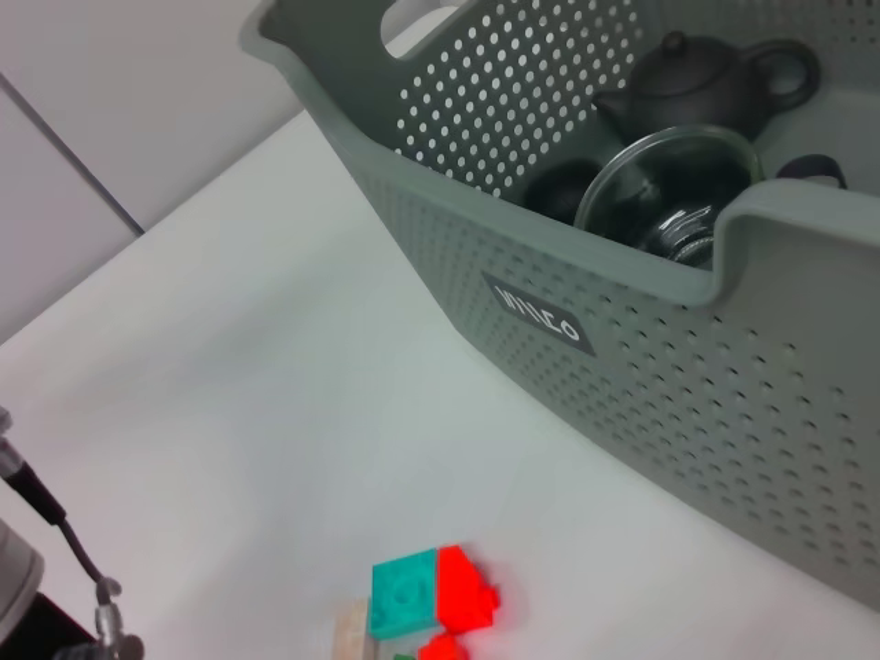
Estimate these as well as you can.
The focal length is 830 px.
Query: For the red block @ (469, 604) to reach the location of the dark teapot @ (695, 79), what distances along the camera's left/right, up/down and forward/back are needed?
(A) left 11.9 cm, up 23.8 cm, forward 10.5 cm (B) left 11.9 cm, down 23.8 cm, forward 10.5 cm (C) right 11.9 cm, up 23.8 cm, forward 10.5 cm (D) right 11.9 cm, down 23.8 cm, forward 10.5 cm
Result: (C)
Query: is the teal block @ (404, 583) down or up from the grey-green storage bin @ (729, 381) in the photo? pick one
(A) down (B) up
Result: (A)
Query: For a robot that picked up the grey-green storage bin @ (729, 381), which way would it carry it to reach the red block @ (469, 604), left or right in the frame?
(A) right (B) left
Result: (B)
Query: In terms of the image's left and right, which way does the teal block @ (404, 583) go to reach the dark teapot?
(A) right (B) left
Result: (A)
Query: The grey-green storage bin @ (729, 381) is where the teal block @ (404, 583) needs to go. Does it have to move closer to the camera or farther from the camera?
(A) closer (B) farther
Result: (A)
